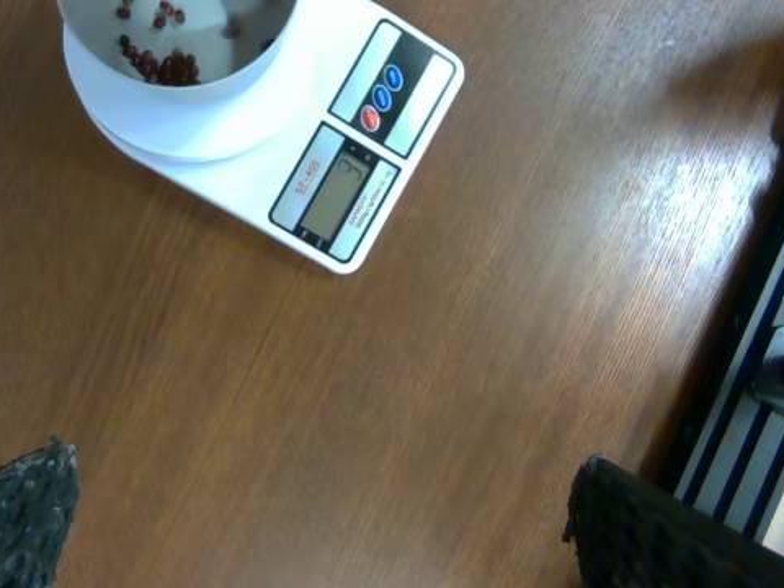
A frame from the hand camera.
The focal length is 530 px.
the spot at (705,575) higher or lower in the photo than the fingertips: lower
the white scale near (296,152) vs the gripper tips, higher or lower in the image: higher
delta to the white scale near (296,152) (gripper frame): 2.1cm left, 1.0cm up, 24.7cm forward
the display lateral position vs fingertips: 1.0cm right
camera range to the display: 31.7cm
